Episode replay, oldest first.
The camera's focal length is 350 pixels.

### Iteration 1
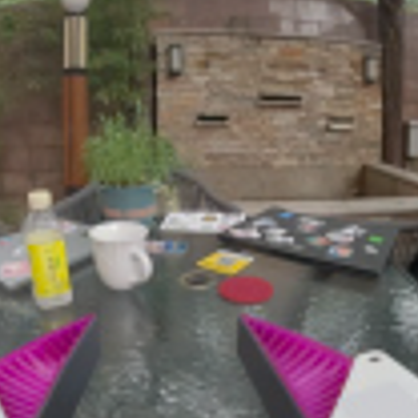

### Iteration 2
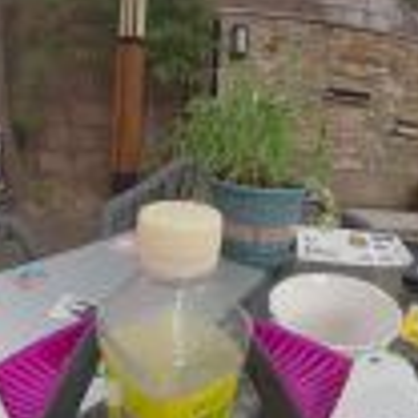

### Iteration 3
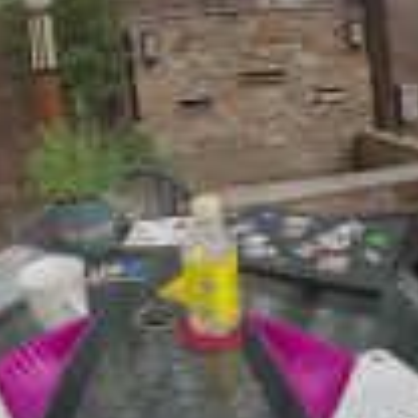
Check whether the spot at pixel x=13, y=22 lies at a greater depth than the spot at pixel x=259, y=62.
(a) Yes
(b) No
b

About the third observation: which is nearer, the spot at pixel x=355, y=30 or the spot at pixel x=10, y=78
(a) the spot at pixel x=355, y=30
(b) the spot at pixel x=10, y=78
b

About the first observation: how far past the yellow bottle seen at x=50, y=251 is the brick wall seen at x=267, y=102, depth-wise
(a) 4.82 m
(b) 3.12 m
b

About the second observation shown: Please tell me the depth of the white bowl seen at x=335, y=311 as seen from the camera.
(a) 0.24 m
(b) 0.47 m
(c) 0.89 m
a

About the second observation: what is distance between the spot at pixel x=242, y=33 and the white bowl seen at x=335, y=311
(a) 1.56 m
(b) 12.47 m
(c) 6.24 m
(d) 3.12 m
d

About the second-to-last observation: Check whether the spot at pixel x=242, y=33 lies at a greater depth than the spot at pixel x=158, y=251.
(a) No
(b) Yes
b

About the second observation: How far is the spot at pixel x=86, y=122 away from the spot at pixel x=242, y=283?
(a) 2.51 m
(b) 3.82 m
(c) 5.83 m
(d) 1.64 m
a

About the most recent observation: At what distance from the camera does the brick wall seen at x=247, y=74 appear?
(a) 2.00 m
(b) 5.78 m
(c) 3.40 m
c

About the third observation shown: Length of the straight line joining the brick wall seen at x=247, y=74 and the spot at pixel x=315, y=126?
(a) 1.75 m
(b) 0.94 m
b

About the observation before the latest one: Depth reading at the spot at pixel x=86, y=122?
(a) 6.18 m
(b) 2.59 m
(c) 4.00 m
b

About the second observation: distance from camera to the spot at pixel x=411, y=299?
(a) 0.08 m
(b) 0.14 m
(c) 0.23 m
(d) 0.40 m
d

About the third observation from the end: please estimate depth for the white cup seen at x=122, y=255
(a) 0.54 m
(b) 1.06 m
a

